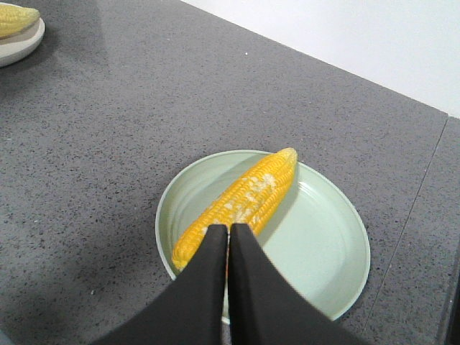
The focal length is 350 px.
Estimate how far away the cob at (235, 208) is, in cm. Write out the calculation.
Physical size ≈ 4.8 cm
Opposite edges: (221, 194), (258, 232)
Apparent size = √((258 − 221)² + (232 − 194)²) = 53 px
Depth = focal length × physical size / apparent size = 350 × 4.8 / 53 = 31.7 cm
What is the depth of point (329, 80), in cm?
59.7
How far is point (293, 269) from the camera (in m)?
0.325
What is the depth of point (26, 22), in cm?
53.5
